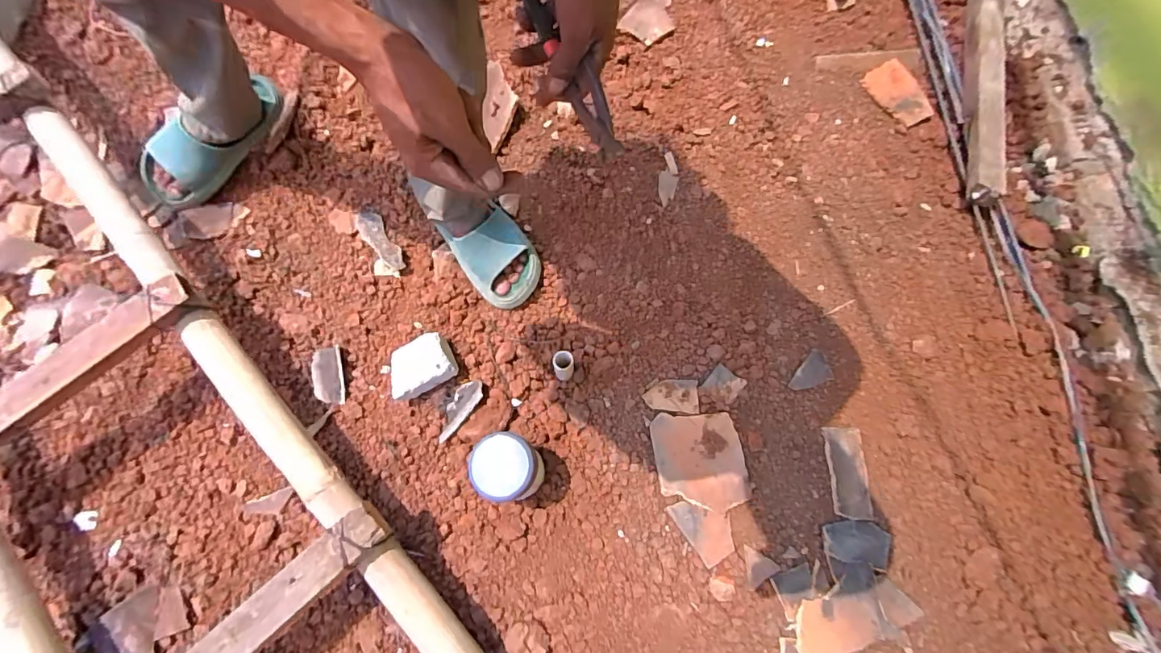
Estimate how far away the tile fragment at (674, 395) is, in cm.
85.1
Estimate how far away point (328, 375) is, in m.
0.84
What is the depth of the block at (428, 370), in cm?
83.9
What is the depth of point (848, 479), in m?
0.80
